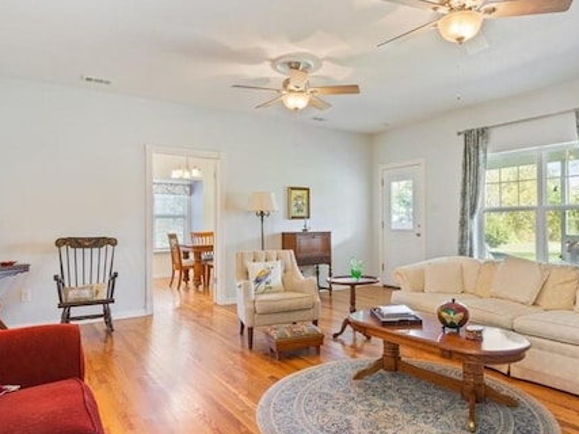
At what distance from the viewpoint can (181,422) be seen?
2516 millimetres

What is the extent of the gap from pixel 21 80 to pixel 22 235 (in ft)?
5.51

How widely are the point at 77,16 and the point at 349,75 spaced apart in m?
2.47

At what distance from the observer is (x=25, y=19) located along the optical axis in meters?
3.44

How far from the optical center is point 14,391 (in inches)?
72.8

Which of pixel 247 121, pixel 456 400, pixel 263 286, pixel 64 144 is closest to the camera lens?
pixel 456 400

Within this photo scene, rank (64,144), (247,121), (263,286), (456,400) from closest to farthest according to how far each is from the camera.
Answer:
1. (456,400)
2. (263,286)
3. (64,144)
4. (247,121)

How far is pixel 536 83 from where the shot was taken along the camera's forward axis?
15.0 ft

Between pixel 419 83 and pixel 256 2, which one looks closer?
pixel 256 2

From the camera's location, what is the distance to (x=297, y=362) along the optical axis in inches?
136

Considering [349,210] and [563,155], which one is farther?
[349,210]

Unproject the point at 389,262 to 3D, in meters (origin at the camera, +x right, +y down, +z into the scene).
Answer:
(1.77, 0.80, 7.11)

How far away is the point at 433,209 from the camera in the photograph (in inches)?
244

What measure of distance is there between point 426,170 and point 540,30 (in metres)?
3.21

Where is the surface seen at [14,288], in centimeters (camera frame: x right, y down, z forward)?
(-294, 77, 484)

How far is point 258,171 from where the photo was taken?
20.7 ft

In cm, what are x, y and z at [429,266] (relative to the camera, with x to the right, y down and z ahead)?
(146, 51, 417)

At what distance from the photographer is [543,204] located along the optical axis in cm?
485

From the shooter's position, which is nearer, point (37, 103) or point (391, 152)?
point (37, 103)

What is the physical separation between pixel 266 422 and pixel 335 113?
179 inches

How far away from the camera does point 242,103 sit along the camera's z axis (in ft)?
18.5

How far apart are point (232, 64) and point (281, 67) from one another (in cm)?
48

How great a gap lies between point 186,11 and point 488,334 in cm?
311
